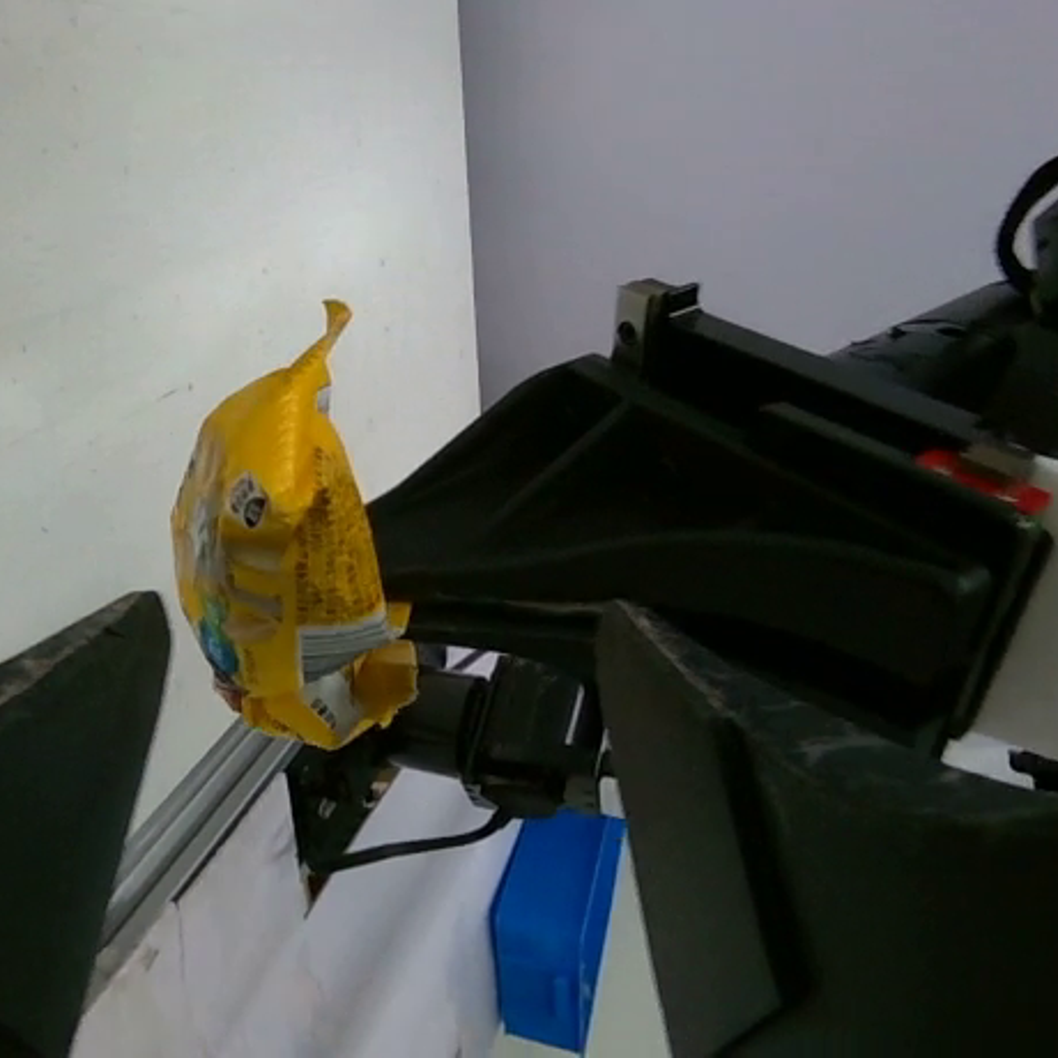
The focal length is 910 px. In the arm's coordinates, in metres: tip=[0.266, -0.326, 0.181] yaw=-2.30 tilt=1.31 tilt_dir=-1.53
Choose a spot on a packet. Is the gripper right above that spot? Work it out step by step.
Packet: at (297, 626)
Going straight down, the gripper lands at: (312, 609)
Offset right in the picture ≈ 0.003 m
Offset up in the picture ≈ -0.004 m
Picture right, in the arm's axes = (cos(yaw), sin(yaw)) = (cos(-2.30), sin(-2.30)) = (-0.666, -0.746)
Picture up, in the arm's axes = (-sin(yaw), cos(yaw)) = (0.746, -0.666)
Move = offset right × picture right + offset up × picture up = 0.003 × (-0.666, -0.746) + (-0.004) × (0.746, -0.666) = (-0.005, 0.000) m
New position = tip + move = (0.266, -0.326) + (-0.005, 0.000) = (0.261, -0.326) m
Length of the move = √((-0.005)² + 0.000²) = 0.005 m
Lined up (within 0.02 m)? 0.005 < 0.02, so yes
